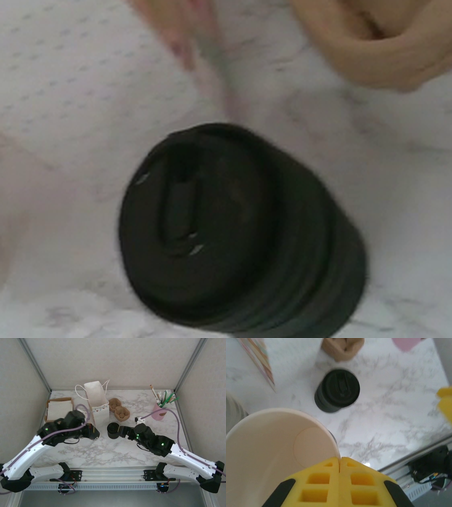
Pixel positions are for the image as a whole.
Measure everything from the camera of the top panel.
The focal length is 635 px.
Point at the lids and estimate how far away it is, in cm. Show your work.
Pixel: (242, 232)
Endpoints: (218, 333), (272, 144)
Span in pixels = √((272 - 218)² + (333 - 144)²) = 197 px
True span ≈ 7.9 cm
Distance = focal length · true span / span in pixels = 635 · 7.9 / 197 = 25.5 cm
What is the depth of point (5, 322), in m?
0.439
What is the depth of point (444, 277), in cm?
30.4
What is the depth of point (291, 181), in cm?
25.1
